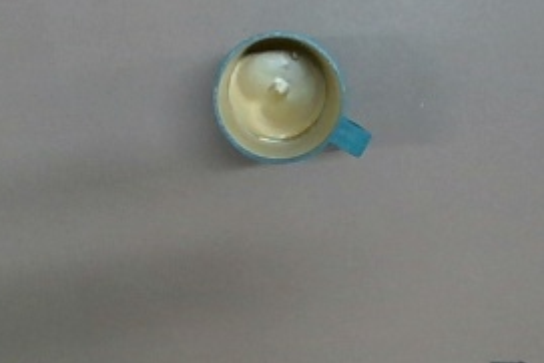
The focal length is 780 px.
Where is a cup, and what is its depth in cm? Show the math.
Location: (278, 93)
Edges: (213, 103), (343, 91)
Span in the image = √((343 − 213)² + (103 − 91)²) = 131 px
True span ≈ 9.4 cm
Depth = focal length × true span / span in the image = 780 × 9.4 / 131 = 56.0 cm
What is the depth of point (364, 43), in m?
0.58
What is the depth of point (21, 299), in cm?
57.9
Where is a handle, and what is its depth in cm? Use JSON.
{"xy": [350, 135], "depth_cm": 56.5}
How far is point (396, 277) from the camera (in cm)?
58.9
